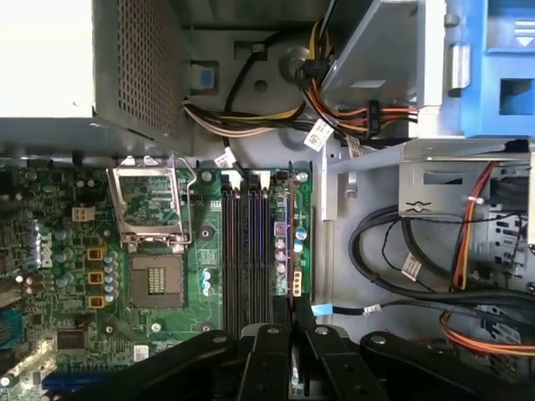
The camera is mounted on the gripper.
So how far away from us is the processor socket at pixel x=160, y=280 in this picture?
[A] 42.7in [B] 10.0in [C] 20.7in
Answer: B
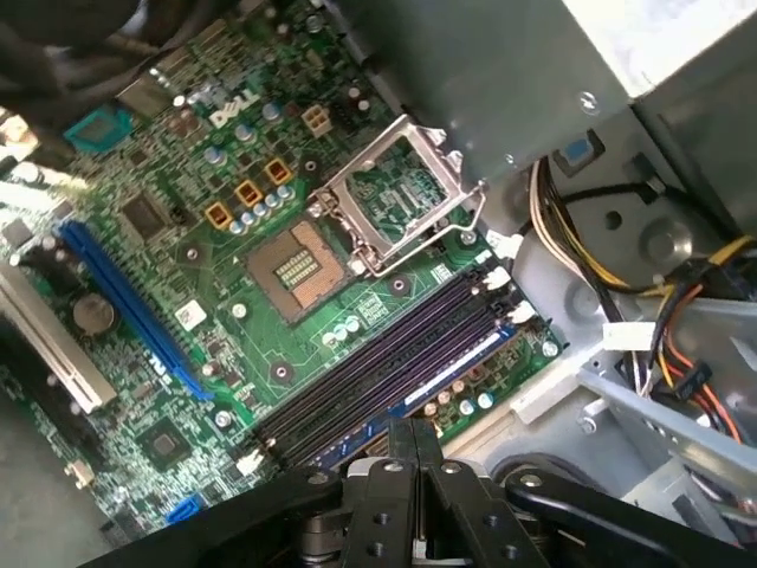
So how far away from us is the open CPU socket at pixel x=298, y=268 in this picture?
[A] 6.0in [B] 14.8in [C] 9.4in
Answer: C
